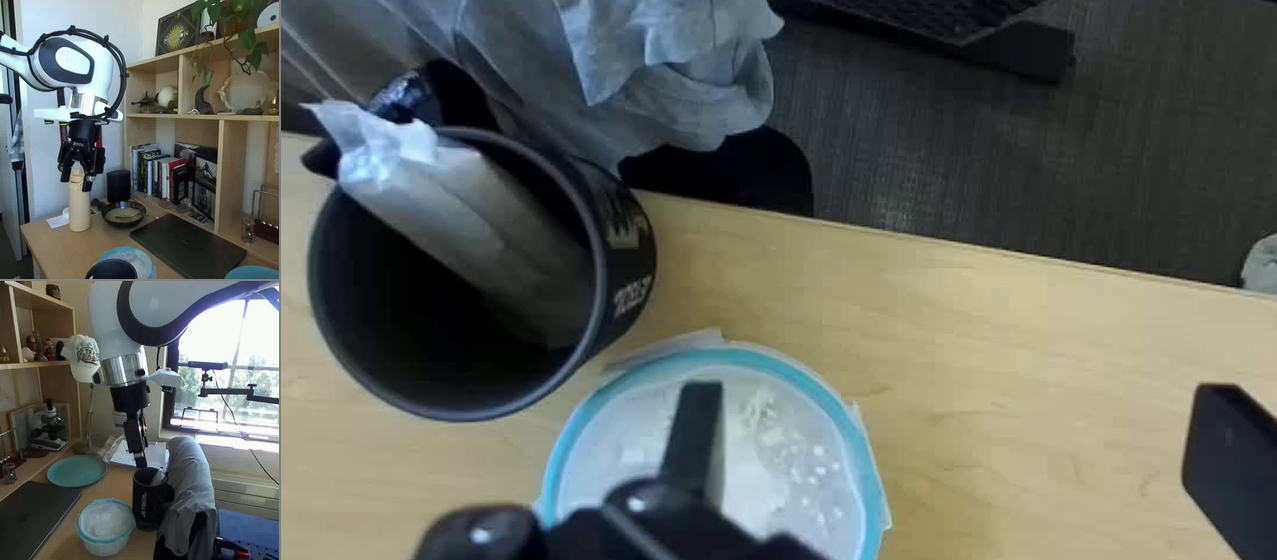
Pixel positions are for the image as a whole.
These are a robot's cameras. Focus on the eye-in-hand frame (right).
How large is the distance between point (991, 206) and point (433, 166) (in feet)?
3.322

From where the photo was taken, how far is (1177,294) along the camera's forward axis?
1.581 ft

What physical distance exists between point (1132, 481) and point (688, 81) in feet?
1.091

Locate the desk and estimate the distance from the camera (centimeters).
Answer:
(1041, 352), 48.4 centimeters

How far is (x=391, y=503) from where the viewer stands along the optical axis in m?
0.478

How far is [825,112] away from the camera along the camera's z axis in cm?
120.8

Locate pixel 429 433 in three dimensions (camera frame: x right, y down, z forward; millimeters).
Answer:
(-193, 85, 476)

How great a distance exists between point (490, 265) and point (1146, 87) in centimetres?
109.2

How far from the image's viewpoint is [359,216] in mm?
333

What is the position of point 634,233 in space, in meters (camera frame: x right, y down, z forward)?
(-0.067, -0.021, 0.404)

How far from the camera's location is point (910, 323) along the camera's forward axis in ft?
1.586

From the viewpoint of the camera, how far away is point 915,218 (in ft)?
4.007

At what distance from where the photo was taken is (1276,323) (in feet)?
1.581

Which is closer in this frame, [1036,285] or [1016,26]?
[1036,285]

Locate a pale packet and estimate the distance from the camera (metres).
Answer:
[463, 216], 0.331 metres

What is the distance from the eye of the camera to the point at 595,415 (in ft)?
1.313

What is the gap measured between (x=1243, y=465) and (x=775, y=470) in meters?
0.290

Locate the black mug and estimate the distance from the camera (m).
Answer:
[620,258], 0.356 m

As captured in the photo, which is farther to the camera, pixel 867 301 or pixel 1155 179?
pixel 1155 179

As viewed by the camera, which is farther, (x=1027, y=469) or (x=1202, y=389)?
(x=1027, y=469)
